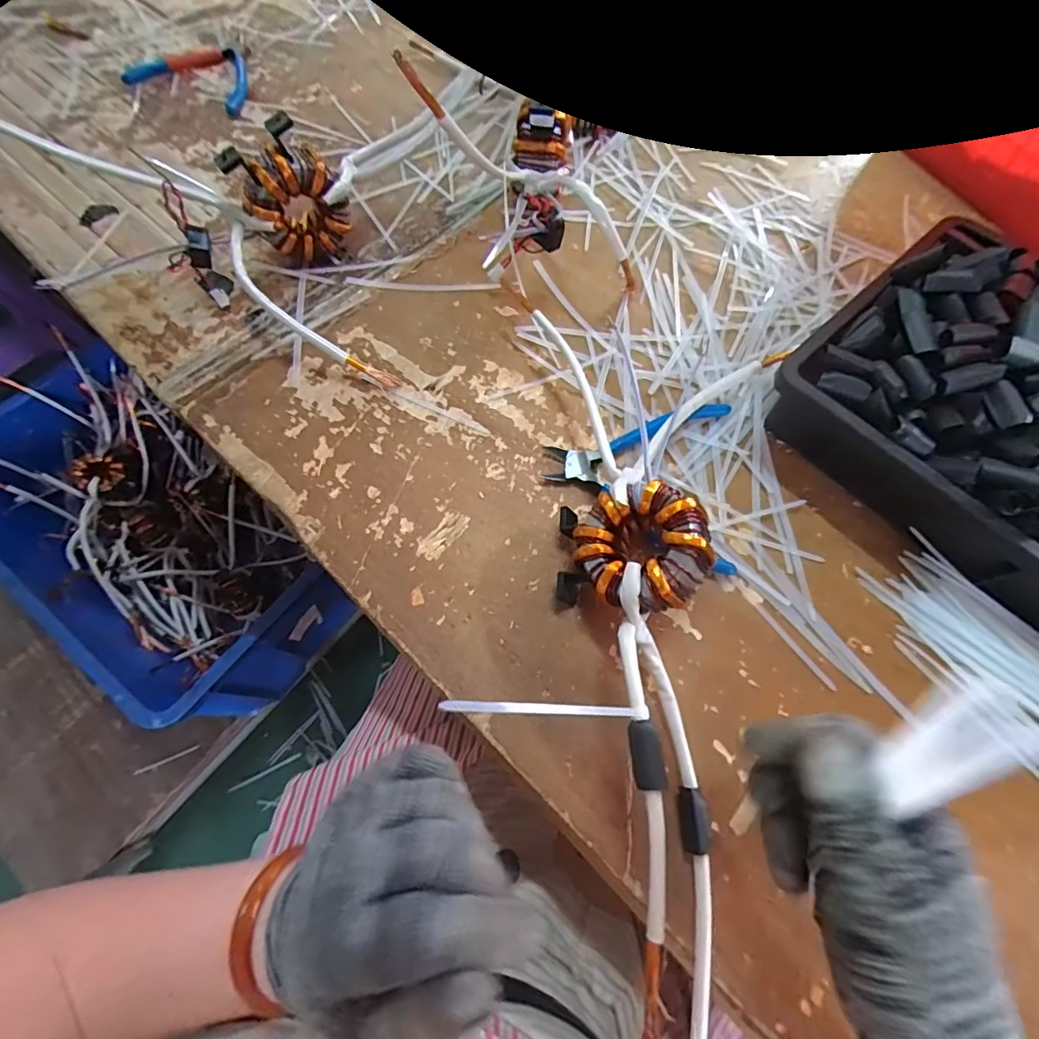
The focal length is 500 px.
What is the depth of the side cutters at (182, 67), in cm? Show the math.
Opposite edges: (124, 68), (244, 105)
Physical size ≈ 14.1 cm
Size in the image = √((244 - 124)² + (105 - 68)²) = 126 px
Depth = focal length × physical size / size in the image = 500 × 14.1 / 126 = 56.0 cm
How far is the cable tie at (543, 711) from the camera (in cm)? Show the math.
Opposite edges: (438, 707), (649, 712)
Physical size ≈ 9.3 cm
Size in the image = √((649 - 438)² + (712 - 707)²) = 211 px
Depth = focal length × physical size / size in the image = 500 × 9.3 / 211 = 22.0 cm
